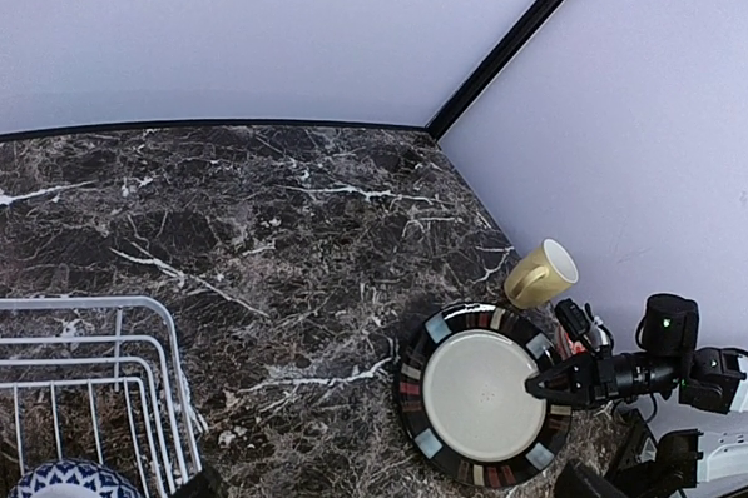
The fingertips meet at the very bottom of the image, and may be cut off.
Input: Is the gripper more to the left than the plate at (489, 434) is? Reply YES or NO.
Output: YES
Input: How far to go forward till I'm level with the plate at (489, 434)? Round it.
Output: 27 cm in the pointing direction.
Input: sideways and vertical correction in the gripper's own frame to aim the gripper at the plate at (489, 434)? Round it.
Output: Move 11 cm to the right and 27 cm down.
